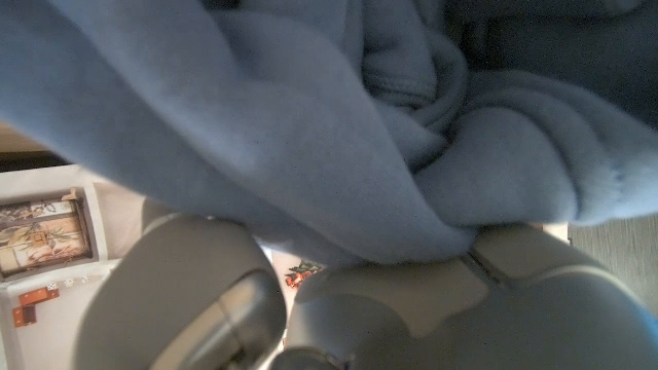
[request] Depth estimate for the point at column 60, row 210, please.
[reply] Around 44 cm
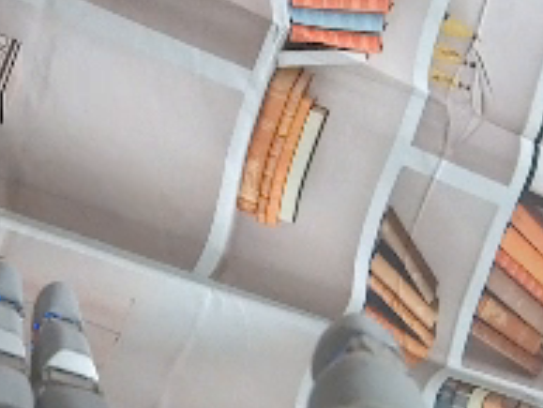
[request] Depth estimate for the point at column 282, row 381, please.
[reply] Around 63 cm
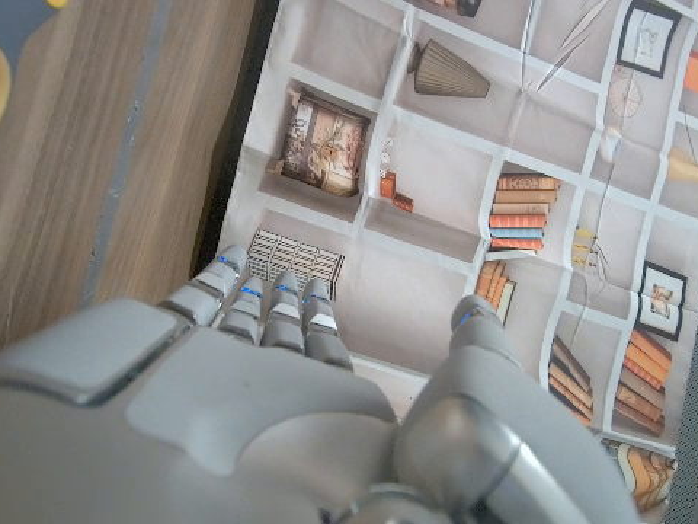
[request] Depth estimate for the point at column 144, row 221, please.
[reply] Around 30 cm
